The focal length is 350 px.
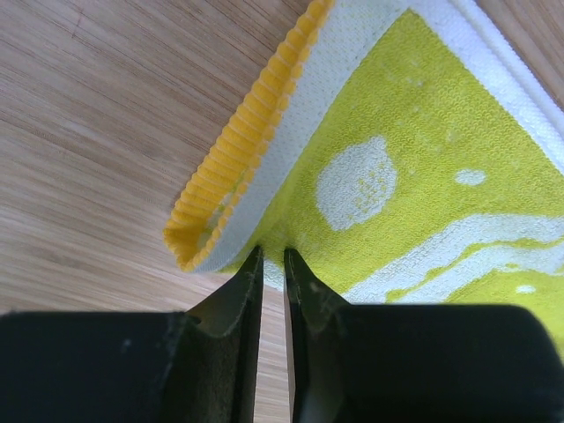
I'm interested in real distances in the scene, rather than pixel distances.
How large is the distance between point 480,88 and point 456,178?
3.3 cm

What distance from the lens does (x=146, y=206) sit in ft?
0.425

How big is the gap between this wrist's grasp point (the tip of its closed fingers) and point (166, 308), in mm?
66

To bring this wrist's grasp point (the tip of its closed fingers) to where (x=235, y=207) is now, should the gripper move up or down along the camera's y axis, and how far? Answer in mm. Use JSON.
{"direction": "up", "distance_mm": 20}

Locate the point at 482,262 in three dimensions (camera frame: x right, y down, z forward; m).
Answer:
(0.092, 0.022, 0.158)

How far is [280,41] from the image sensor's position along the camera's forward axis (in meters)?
0.097

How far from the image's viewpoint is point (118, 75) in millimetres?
98

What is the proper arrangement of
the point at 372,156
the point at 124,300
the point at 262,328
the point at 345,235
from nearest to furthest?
the point at 372,156, the point at 345,235, the point at 124,300, the point at 262,328

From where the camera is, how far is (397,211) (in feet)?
0.441

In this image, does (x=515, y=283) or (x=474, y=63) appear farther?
(x=515, y=283)

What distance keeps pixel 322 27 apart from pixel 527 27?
0.206 ft

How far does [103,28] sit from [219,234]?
0.073m

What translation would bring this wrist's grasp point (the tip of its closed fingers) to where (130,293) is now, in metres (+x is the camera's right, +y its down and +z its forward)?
(-0.068, 0.019, 0.012)

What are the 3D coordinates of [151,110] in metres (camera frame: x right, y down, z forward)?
(-0.041, -0.032, 0.106)

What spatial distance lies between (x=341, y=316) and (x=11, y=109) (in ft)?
0.382

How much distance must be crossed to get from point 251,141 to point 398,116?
47 mm

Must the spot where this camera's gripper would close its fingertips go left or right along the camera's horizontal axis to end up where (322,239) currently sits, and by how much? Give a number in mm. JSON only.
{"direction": "right", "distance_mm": 19}

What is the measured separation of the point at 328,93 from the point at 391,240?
7.0 centimetres

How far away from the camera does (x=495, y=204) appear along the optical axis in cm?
13.6

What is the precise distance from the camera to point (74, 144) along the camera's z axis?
0.363 feet

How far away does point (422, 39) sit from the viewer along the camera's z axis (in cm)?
9.5

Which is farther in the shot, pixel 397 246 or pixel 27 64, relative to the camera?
pixel 397 246

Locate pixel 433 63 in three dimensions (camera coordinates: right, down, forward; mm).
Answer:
(43, -44, 99)

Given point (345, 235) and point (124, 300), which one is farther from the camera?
point (124, 300)

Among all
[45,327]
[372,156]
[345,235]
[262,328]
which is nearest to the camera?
[45,327]

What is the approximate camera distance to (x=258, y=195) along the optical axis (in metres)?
0.122

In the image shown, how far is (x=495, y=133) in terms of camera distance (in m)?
0.115
